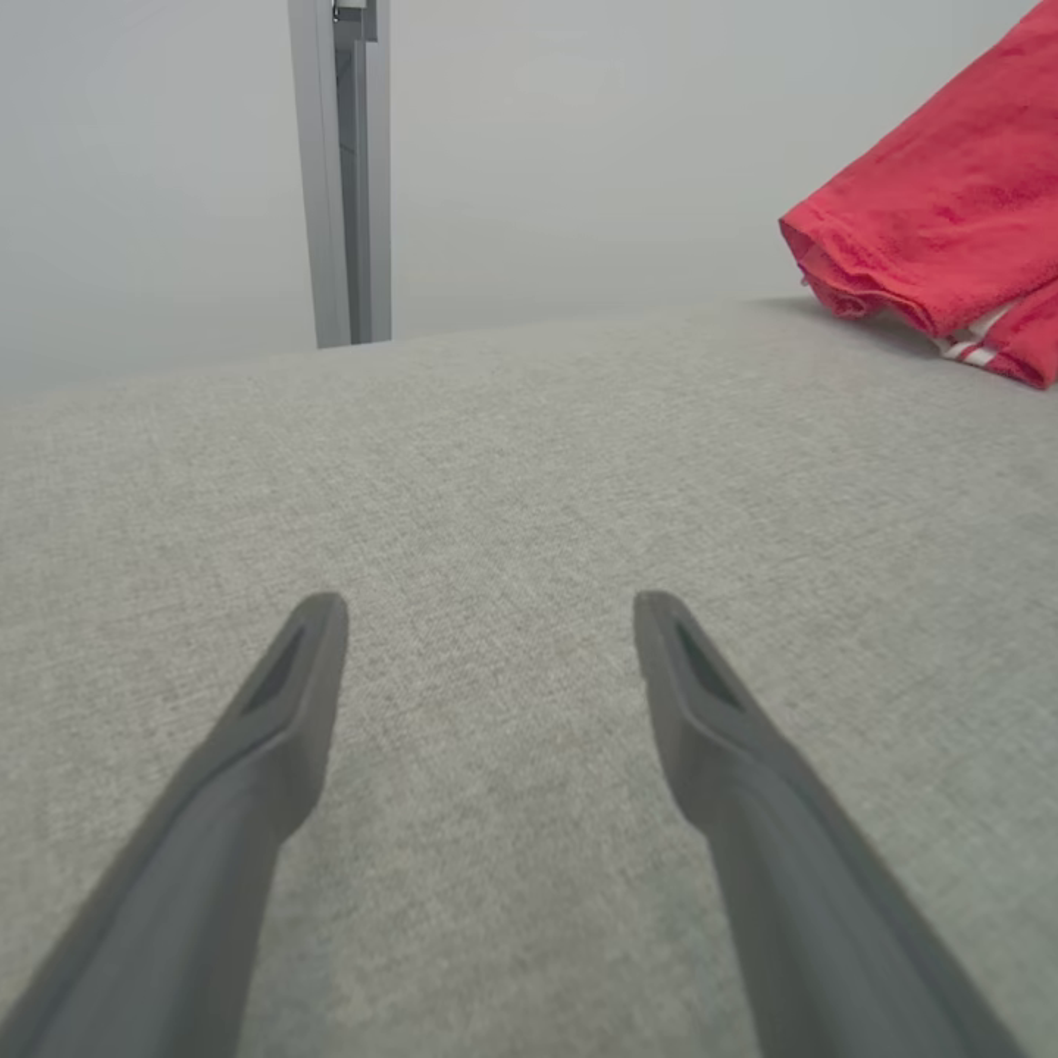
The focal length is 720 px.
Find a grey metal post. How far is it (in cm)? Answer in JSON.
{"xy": [341, 163], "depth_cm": 52.2}
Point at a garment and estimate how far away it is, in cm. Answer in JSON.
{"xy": [1046, 206], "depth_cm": 30.0}
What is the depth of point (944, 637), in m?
0.154
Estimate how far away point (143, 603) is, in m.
0.153
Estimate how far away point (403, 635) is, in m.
0.147
